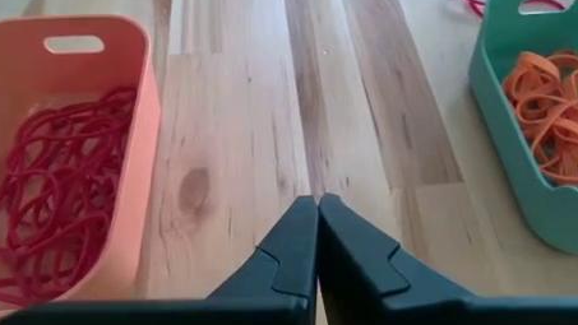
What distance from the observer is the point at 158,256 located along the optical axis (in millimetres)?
216

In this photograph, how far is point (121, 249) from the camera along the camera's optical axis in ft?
0.58

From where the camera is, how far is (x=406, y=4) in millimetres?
312

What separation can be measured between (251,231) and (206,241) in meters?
0.03

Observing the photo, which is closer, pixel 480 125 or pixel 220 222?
pixel 220 222

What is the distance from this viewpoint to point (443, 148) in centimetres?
24.9

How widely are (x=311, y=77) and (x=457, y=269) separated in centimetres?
14.5

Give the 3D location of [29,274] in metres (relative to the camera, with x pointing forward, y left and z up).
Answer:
(0.205, 0.129, -0.056)

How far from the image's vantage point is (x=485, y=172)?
0.791 ft

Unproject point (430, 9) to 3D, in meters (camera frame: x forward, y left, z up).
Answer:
(0.310, -0.107, 0.116)

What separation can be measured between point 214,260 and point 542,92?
0.21m

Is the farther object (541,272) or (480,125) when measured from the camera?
(480,125)

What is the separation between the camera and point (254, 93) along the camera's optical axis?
0.883 ft

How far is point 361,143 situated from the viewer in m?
0.25

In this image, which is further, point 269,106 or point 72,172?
point 269,106

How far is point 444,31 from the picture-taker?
0.30 meters

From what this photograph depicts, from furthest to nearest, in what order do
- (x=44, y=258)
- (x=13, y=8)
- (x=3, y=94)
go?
1. (x=13, y=8)
2. (x=3, y=94)
3. (x=44, y=258)

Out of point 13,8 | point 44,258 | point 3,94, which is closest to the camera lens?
point 44,258

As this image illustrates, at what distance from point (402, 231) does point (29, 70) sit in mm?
233

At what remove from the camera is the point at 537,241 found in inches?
8.70

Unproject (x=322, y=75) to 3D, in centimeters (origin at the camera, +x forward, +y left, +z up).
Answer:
(27.7, -2.2, 5.8)

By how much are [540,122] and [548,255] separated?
0.07 m

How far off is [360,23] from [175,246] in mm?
202
